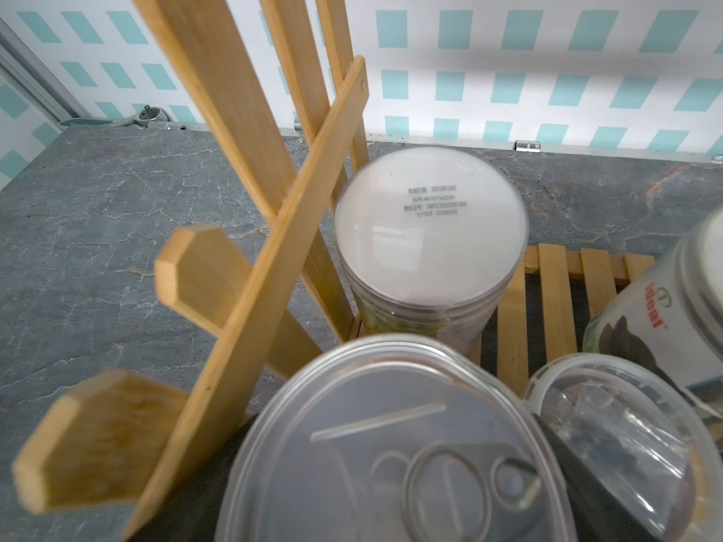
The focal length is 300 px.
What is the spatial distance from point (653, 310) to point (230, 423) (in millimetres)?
171

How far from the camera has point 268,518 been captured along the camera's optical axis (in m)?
0.072

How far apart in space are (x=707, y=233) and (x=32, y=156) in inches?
25.97

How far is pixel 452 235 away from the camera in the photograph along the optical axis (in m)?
0.125

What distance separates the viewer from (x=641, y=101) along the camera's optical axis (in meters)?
0.276

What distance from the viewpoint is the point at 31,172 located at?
39.6 cm

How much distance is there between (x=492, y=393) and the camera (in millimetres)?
75

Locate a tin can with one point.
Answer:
[388,446]

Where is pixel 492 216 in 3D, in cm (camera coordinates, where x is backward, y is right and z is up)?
(-12.6, 5.7, 2.2)

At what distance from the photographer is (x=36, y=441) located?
2.18 inches

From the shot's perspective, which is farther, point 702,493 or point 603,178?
point 603,178

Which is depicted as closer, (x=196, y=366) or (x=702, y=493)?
(x=702, y=493)

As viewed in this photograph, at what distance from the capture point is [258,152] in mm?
88

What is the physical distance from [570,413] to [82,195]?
479 millimetres

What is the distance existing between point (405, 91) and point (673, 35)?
0.790ft

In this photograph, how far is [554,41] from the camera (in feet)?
0.843

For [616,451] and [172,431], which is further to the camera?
[616,451]

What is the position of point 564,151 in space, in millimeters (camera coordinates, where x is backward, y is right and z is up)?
(-324, 233, 129)
